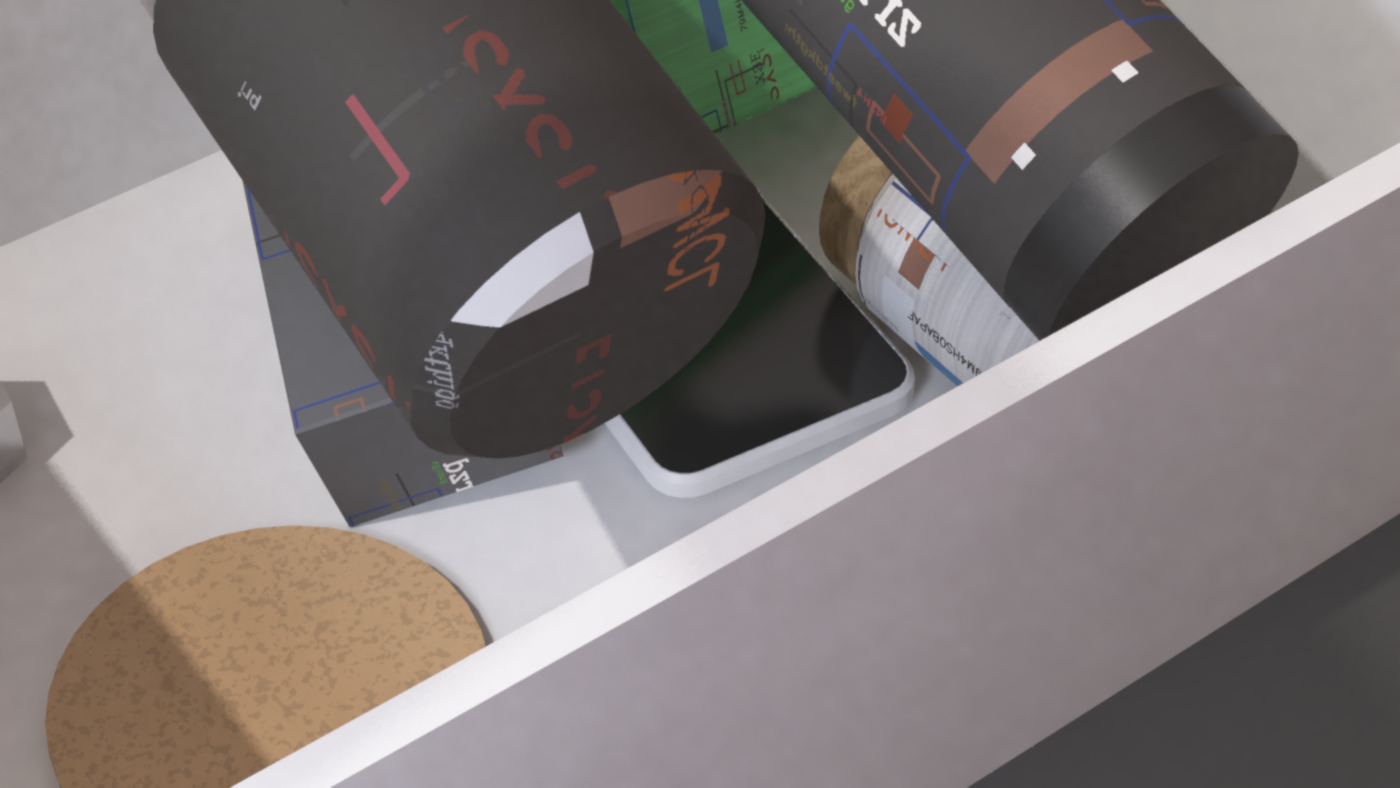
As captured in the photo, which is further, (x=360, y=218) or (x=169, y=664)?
(x=169, y=664)

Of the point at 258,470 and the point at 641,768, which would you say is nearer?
the point at 641,768

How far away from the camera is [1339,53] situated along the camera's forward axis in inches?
25.78

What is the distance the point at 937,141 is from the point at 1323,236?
0.274 feet

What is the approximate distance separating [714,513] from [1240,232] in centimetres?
16.2

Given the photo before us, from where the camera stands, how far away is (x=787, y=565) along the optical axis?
478 mm

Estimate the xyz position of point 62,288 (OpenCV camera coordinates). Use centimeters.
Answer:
(-16.9, -2.8, 69.1)

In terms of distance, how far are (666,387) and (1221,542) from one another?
5.77 inches

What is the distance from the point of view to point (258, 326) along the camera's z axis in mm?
680

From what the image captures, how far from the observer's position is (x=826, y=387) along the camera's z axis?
0.65 m

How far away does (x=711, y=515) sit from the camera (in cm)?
63.1

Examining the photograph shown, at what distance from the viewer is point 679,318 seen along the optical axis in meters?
0.56

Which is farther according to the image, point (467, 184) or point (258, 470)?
point (258, 470)

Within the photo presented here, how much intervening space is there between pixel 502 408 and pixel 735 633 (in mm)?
90

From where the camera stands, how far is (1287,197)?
697 millimetres

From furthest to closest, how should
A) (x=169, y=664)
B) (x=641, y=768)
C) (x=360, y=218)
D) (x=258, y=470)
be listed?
(x=258, y=470) > (x=169, y=664) > (x=360, y=218) > (x=641, y=768)

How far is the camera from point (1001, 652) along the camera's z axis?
1.801ft

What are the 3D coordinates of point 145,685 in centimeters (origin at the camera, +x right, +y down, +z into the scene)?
(-12.6, 6.6, 59.1)

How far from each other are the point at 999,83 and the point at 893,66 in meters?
0.03

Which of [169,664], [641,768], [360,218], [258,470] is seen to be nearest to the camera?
[641,768]

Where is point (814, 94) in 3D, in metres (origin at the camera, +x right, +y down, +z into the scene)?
(0.033, -0.086, 0.744)

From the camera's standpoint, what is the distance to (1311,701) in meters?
0.59

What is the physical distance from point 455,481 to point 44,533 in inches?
3.96
